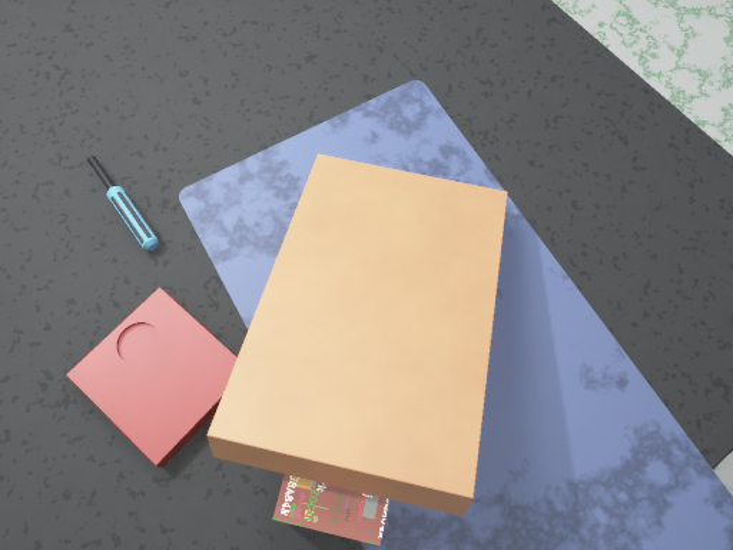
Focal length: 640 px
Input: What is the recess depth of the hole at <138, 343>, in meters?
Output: ~0.003 meters
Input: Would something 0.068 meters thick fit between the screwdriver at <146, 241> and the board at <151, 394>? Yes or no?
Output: No
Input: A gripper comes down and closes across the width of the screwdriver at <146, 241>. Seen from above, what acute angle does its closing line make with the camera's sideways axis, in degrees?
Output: ~38°
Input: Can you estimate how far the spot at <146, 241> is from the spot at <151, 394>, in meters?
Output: ~0.128 meters
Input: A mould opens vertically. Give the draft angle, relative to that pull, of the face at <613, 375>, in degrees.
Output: ~90°
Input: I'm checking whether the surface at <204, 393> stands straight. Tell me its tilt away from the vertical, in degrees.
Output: ~90°
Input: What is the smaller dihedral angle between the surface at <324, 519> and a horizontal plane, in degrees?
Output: ~0°
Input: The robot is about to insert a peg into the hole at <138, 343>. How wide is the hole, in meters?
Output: ~0.033 meters
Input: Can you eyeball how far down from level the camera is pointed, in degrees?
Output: ~68°
